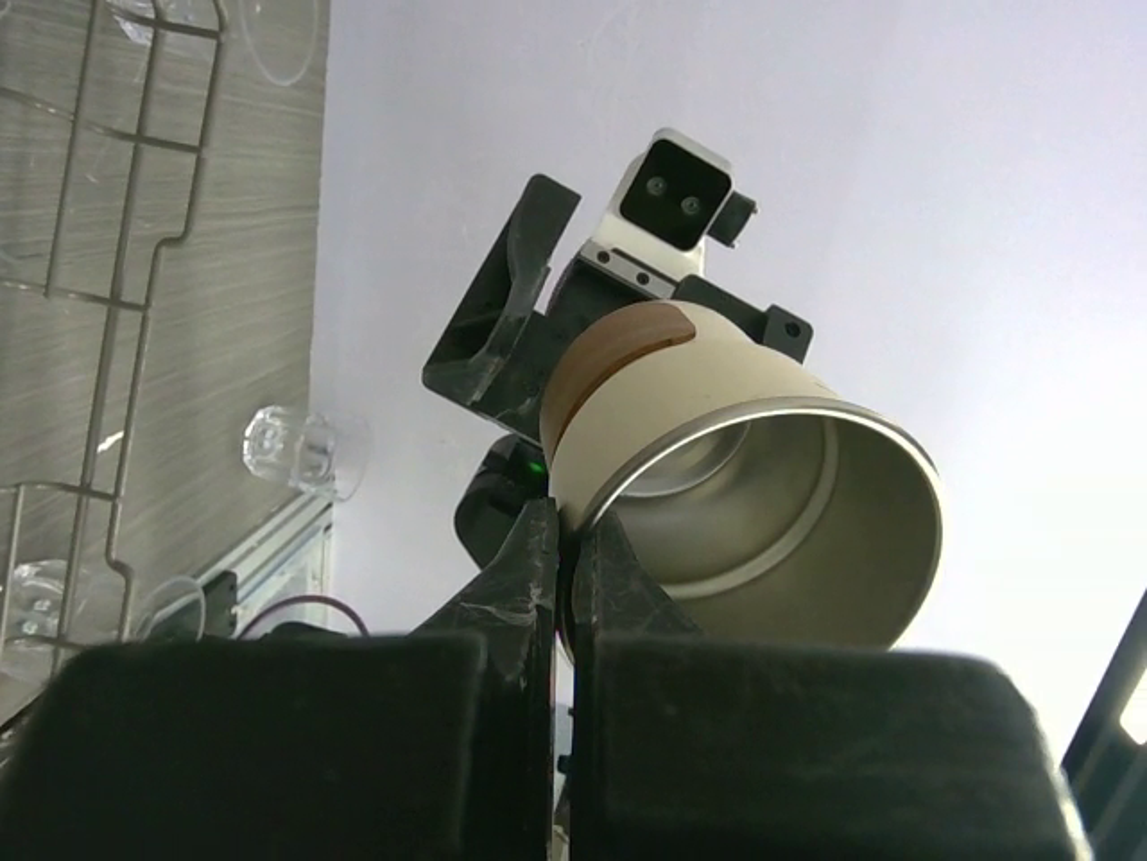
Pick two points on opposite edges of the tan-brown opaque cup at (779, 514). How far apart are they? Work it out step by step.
Real span ≈ 9.8 cm
Opposite edges: (556, 371), (919, 604)
Span in the image = √((919 − 556)² + (604 − 371)²) = 431 px
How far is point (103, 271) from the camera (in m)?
0.42
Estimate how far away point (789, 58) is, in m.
0.63
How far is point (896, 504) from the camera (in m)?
0.15
